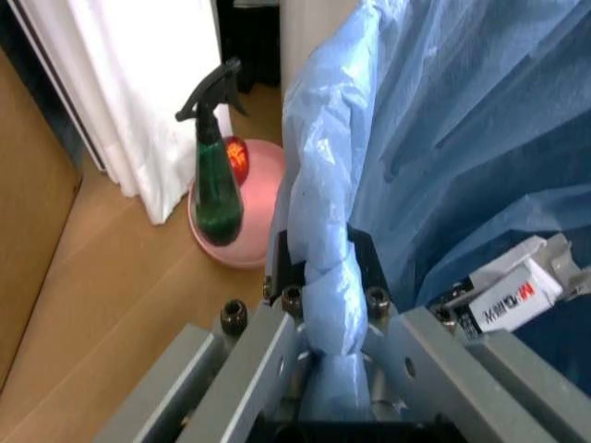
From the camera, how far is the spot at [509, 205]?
It's roughly 0.203 m from the lens.

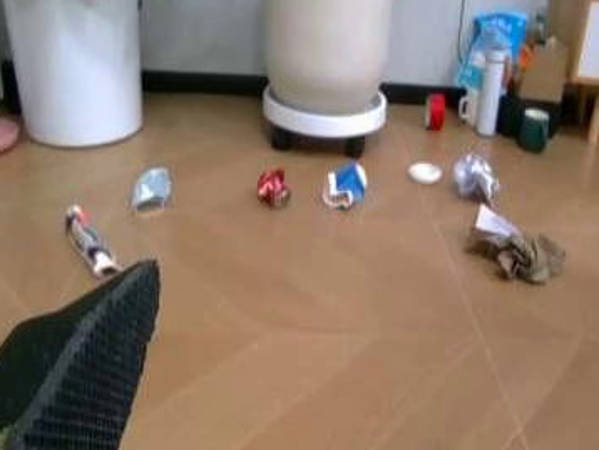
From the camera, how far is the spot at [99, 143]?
It's roughly 1.653 m from the lens.

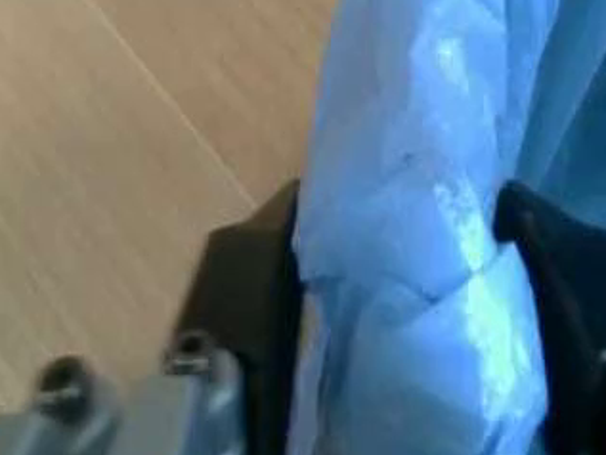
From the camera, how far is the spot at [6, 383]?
It's roughly 0.309 m from the lens.

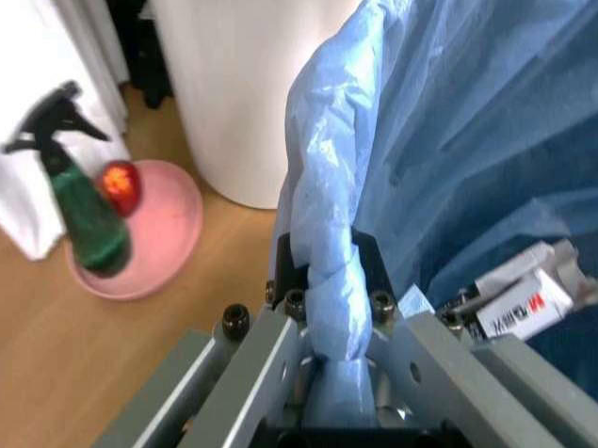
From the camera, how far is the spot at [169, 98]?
It's roughly 0.660 m from the lens.

